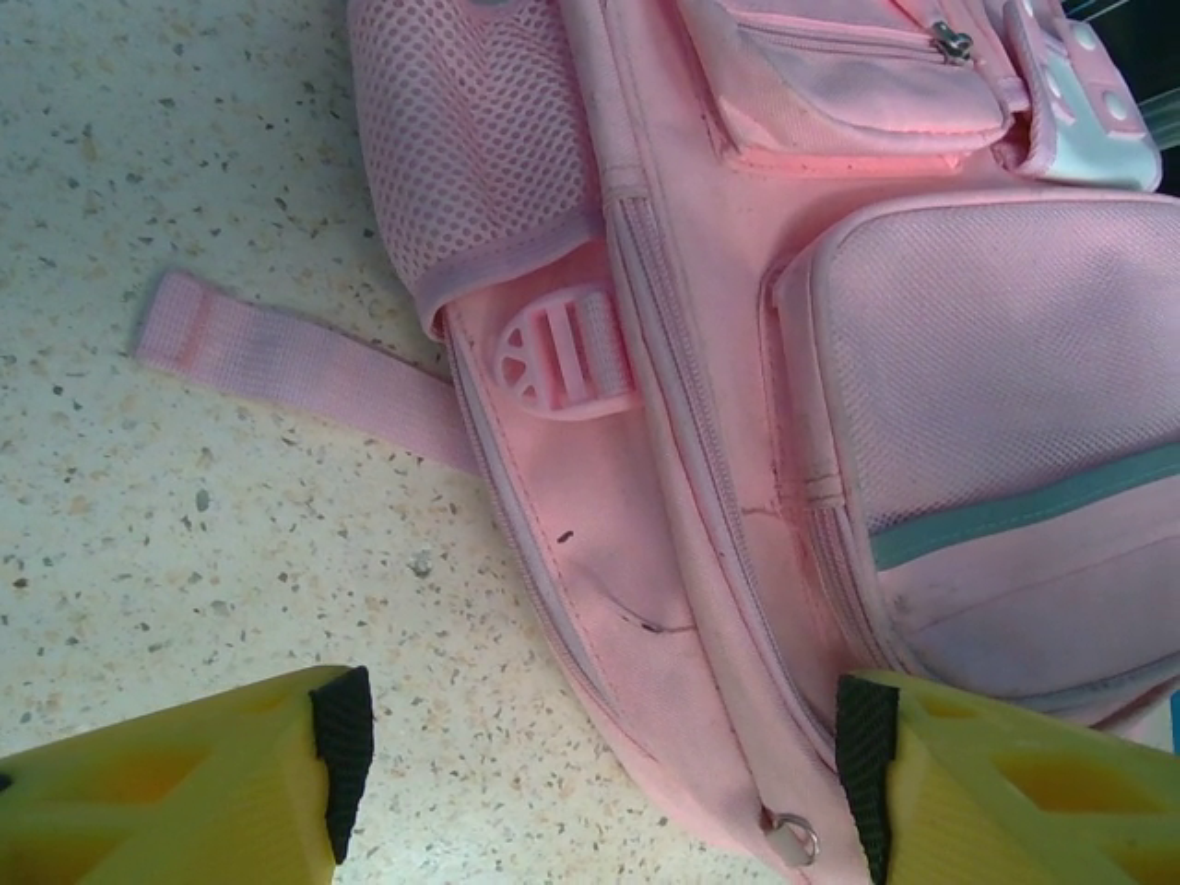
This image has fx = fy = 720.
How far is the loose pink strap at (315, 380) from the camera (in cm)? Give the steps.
Real span ≈ 2.5 cm
Edge pixels: (304, 411), (333, 331)
Span in the image = √((333 − 304)² + (411 − 331)²) = 85 px
Depth = focal length × real span / span in the image = 720 × 2.5 / 85 = 21.2 cm
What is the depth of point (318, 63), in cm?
21.4
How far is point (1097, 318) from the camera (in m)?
0.24
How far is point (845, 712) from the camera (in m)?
0.09
